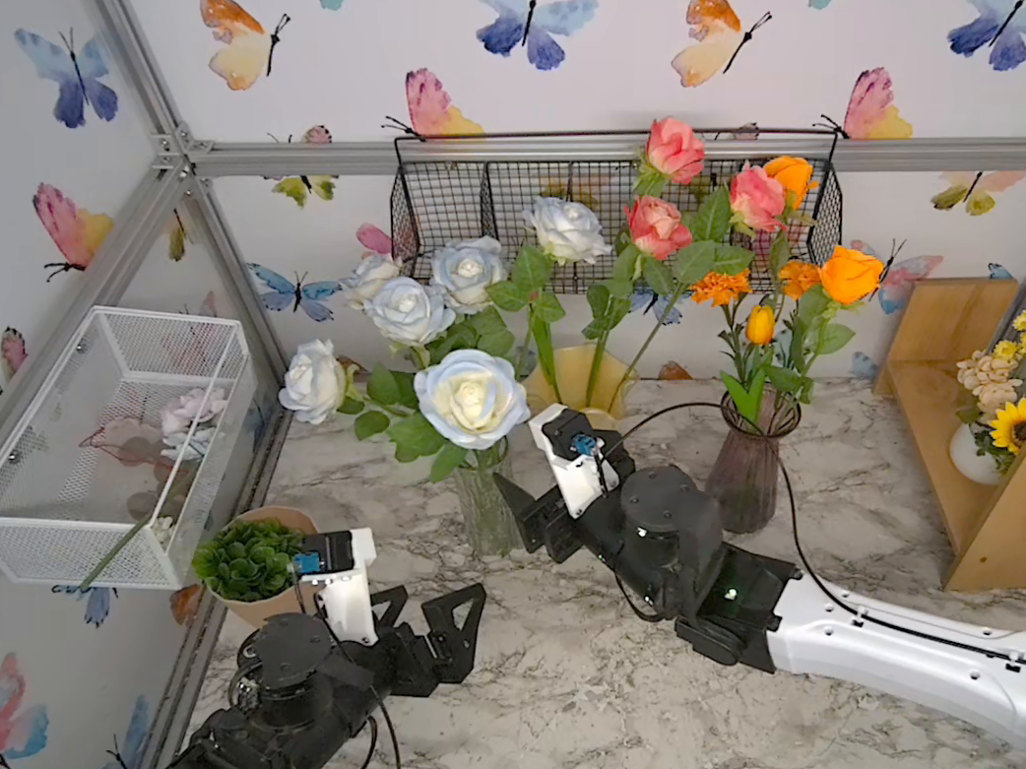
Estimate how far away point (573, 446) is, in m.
0.577
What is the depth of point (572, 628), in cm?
95.6
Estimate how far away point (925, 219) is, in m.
1.043
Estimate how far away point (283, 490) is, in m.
1.093
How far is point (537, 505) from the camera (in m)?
0.631
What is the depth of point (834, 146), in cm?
92.6
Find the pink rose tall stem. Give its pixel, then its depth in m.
(674, 147), 0.810 m
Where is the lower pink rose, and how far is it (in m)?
(756, 194), 0.781 m
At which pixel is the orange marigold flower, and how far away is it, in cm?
(719, 289), 84.8 cm
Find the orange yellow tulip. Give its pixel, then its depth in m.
(763, 325), 0.861 m
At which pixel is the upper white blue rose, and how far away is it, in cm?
(316, 386), 71.8 cm
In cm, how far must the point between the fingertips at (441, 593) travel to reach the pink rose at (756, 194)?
51.5
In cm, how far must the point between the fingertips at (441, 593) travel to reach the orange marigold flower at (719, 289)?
45.3
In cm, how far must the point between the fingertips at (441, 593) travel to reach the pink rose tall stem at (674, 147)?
53.0
